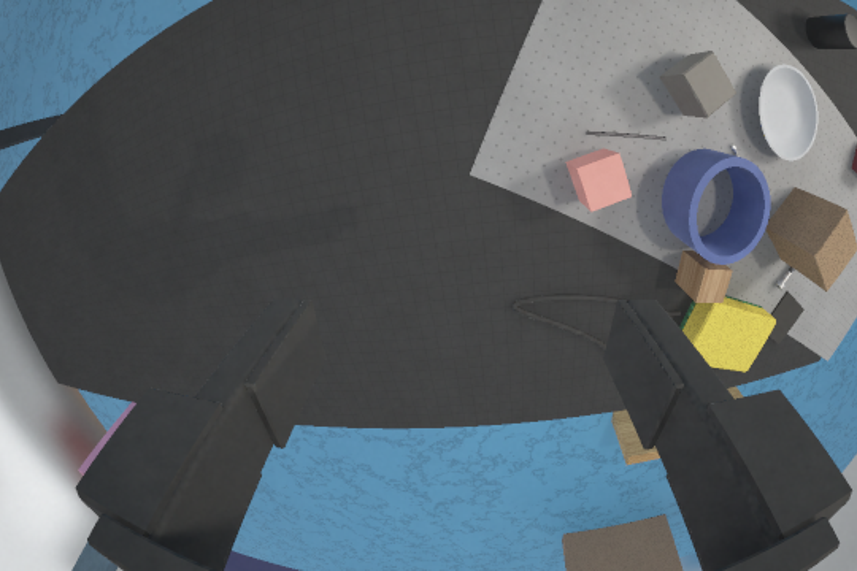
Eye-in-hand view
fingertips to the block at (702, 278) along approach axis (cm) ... 16.4
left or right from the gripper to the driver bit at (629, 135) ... right
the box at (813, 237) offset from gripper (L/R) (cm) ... 31.6 to the right
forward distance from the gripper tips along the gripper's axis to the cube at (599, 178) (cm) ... 17.4
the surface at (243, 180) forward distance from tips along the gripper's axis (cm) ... 21.9
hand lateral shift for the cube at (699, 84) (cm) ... 17.1 to the right
